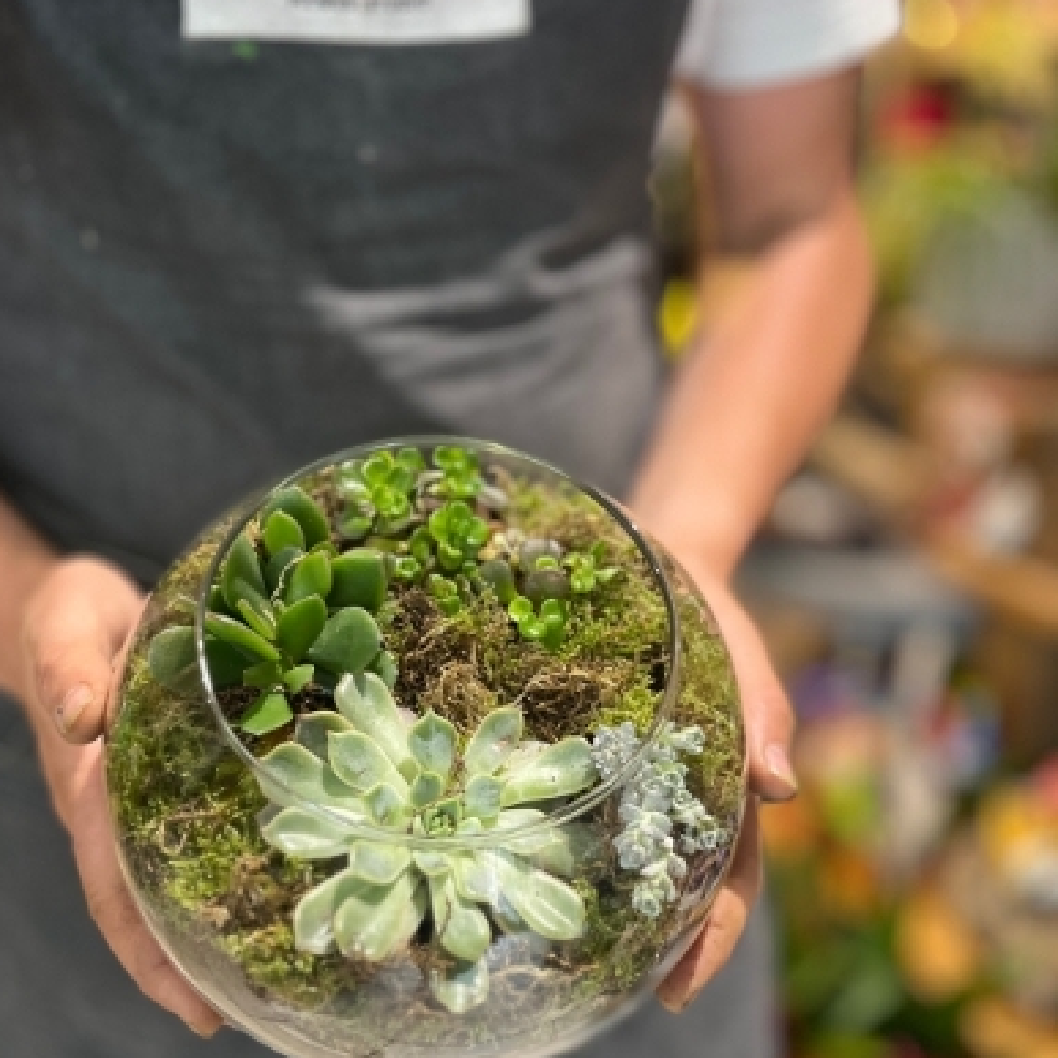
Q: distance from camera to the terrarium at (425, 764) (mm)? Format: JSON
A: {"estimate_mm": 731}
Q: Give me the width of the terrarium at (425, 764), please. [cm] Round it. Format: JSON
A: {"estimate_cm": 22}
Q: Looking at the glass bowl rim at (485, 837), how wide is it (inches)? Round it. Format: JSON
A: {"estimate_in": 6}
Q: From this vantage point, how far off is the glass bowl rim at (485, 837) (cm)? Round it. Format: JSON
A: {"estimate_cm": 71}
